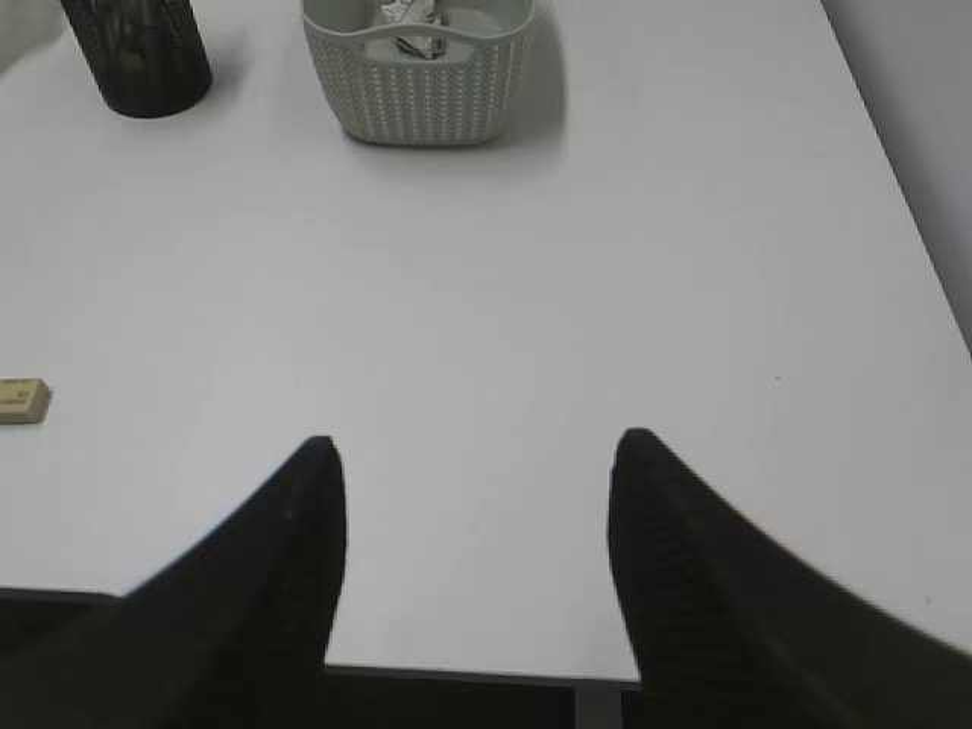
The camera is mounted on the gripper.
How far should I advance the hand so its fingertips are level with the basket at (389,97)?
39.1 centimeters.
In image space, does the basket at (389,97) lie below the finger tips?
No.
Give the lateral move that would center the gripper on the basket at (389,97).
Left: 5.0 centimeters.
